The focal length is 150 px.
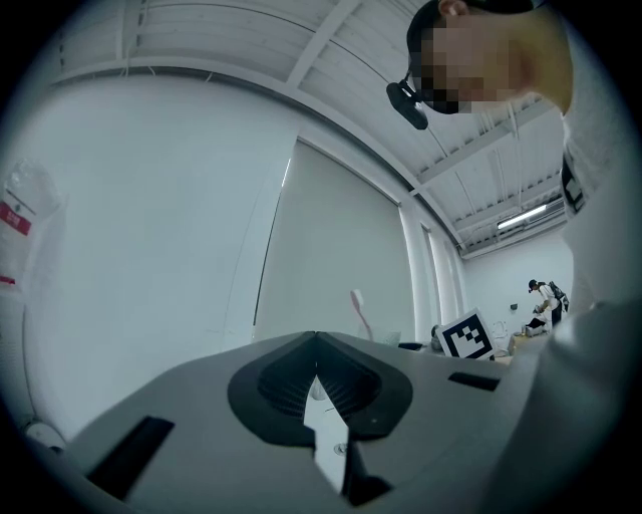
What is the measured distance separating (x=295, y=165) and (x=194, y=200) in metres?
0.802

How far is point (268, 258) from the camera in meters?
0.735

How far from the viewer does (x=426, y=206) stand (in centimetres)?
208.8

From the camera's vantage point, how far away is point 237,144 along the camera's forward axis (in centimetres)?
64.4

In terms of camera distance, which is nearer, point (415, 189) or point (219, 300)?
point (219, 300)

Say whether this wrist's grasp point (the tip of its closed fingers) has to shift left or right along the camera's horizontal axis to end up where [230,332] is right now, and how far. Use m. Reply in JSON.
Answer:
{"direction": "left", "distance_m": 0.301}

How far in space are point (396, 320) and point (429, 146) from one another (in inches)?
76.85

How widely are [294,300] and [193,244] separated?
1.675 feet

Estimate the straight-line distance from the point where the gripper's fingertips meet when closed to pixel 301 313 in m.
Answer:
0.678

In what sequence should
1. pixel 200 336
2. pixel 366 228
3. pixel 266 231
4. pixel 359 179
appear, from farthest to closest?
pixel 359 179 → pixel 366 228 → pixel 266 231 → pixel 200 336

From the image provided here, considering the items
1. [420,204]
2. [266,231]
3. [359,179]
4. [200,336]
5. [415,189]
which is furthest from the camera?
[420,204]

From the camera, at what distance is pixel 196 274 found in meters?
0.419

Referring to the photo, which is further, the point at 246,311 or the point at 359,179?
the point at 359,179

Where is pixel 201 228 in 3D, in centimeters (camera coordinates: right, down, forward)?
(-42.9, -10.1, 46.4)

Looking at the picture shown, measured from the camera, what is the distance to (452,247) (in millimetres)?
2628

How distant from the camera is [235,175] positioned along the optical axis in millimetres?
593

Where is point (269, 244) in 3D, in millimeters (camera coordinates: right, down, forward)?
(-259, -60, 761)

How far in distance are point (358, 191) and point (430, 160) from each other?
1178 mm

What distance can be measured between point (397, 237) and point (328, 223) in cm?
96.2

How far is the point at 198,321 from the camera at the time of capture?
15.00 inches

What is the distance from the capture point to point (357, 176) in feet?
4.890

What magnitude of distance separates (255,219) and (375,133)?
5.241 feet

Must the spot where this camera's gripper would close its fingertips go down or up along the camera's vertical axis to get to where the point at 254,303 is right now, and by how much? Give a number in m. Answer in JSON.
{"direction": "down", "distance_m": 0.115}

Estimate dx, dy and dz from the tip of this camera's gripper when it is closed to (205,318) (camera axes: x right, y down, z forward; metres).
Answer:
(-0.372, 0.148, 0.286)

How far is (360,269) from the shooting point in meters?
1.065

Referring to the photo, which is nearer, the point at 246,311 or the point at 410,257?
the point at 246,311

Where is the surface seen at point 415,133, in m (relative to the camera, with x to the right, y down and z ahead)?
(1.049, -1.339, 1.203)
